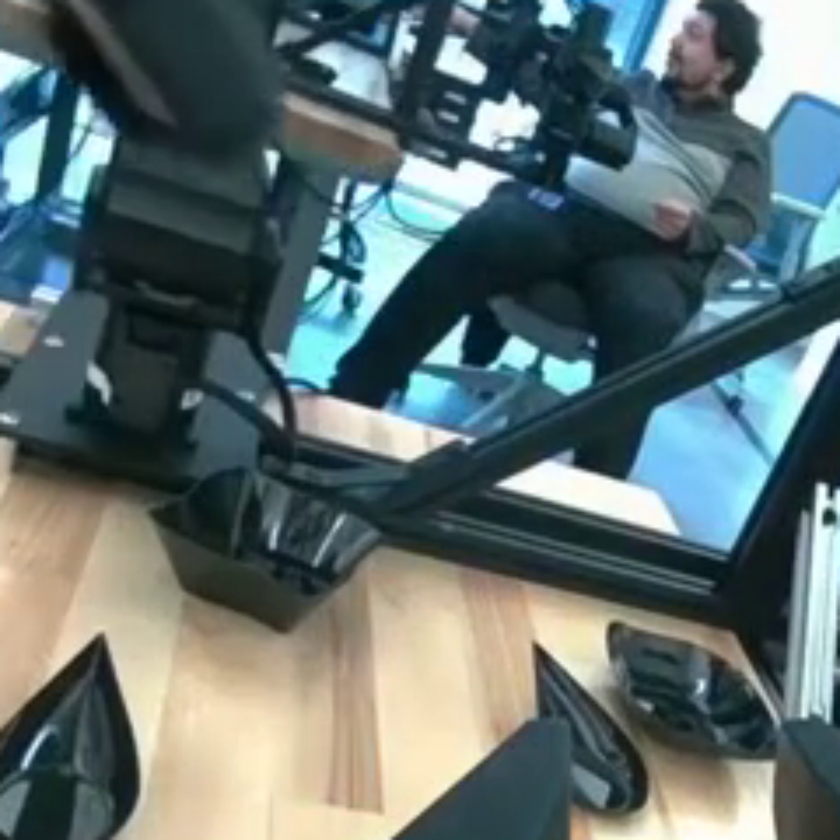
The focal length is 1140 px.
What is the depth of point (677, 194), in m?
2.764
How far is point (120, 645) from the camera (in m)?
0.463
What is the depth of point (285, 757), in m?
0.443
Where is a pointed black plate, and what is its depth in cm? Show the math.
Position in the image: (61, 768)
Endpoints: (0, 839), (129, 710)
Apparent size = √((129 − 0)² + (839 − 710)²) = 182 px
Real size ≈ 5.9 cm
Distance = focal length × real size ÷ apparent size = 1140 × 5.9 ÷ 182 = 37.0 cm
